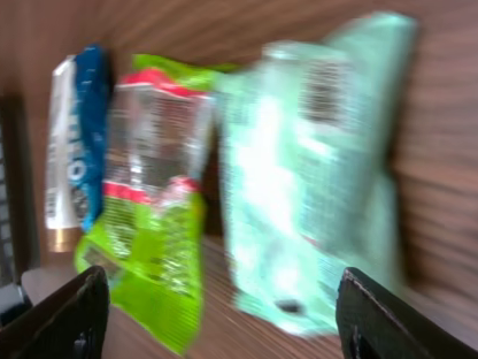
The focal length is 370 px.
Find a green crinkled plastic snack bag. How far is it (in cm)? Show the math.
Location: (140, 242)
Edges: (135, 319), (153, 55)
Size in pixels = √((153 - 135)² + (319 - 55)²) = 265 px
Actual size ≈ 17.4 cm
Distance = focal length × actual size / size in pixels = 370 × 17.4 / 265 = 24.3 cm
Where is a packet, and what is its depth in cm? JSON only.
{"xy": [309, 105], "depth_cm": 13.6}
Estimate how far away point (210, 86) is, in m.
0.189
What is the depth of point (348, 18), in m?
0.154
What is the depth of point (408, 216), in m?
0.143
